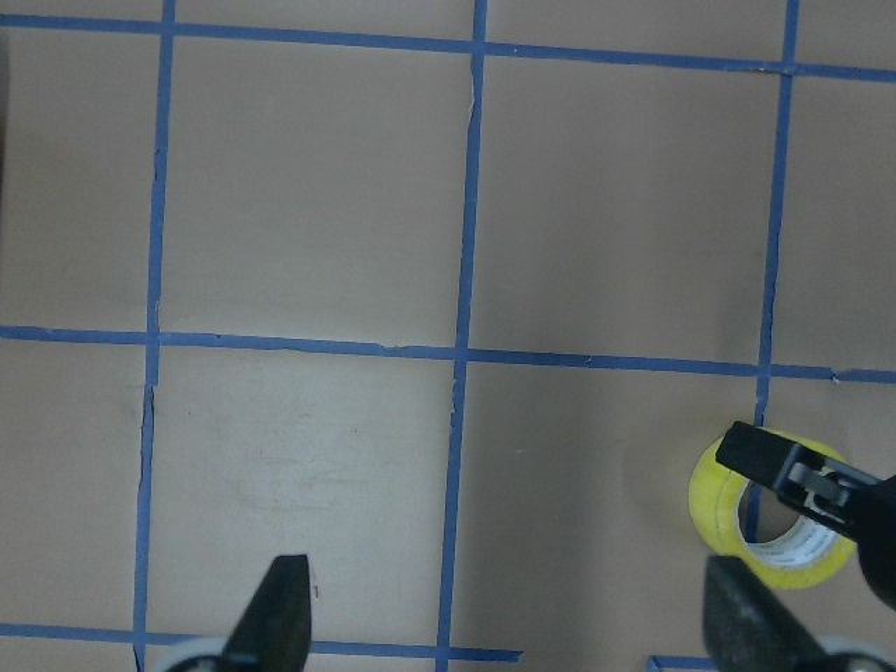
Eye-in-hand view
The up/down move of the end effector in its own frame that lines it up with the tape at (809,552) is 13.7 centimetres down.
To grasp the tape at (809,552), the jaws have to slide right.
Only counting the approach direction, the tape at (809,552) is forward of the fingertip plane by 31.0 centimetres.
